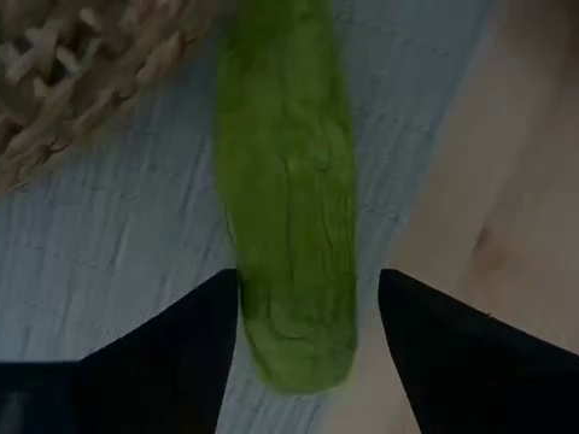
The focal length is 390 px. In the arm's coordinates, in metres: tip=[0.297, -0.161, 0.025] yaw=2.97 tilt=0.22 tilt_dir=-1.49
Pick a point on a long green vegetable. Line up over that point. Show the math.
Long green vegetable: pixel (287, 217)
Going straight down, the gripper lands at: (313, 284)
Gap right in the image: about -0.007 m
Gap up in the image: about 0.019 m
Image right, in the arm's axes = (cos(yaw), sin(yaw)) = (cos(2.97), sin(2.97)) = (-0.985, 0.171)
Image up, in the arm's axes = (-sin(yaw), cos(yaw)) = (-0.171, -0.985)
Move = gap right * image right + gap up * image up = -0.007 * (-0.985, 0.171) + 0.019 * (-0.171, -0.985) = (0.004, -0.020) m
Goal = tip + move = (0.297, -0.161) + (0.004, -0.020) = (0.301, -0.181) m
Length of the move = sqrt(0.004^2 + (-0.020)^2) = 0.02040 m
Lined up to begin with (within 0.02 m)? 0.02040 >= 0.02, so no
